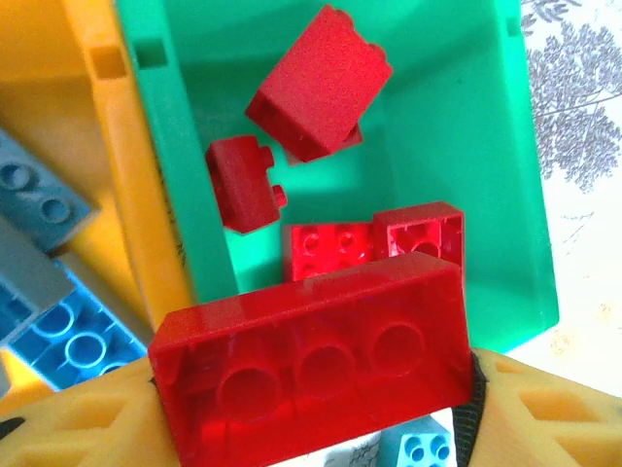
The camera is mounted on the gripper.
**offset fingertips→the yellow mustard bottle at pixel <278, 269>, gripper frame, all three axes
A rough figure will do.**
Not in view

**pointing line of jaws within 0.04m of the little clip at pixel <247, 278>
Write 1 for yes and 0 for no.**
Not in view

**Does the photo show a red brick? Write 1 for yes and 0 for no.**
1

